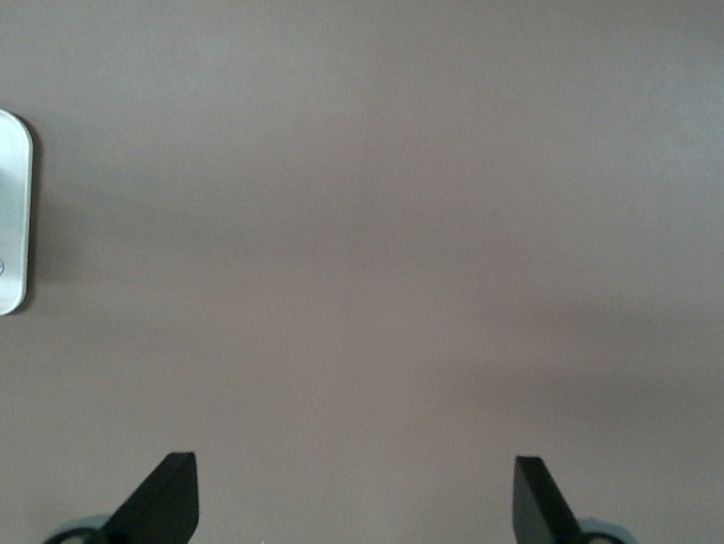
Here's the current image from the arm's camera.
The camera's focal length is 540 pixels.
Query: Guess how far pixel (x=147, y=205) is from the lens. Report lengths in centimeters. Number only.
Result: 58
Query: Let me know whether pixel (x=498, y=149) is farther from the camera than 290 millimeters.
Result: Yes
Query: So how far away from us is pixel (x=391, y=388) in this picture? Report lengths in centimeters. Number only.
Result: 60
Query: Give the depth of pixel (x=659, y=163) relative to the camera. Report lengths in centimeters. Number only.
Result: 53
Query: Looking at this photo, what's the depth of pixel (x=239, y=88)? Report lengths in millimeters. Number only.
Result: 550
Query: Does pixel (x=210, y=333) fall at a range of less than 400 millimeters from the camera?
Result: No
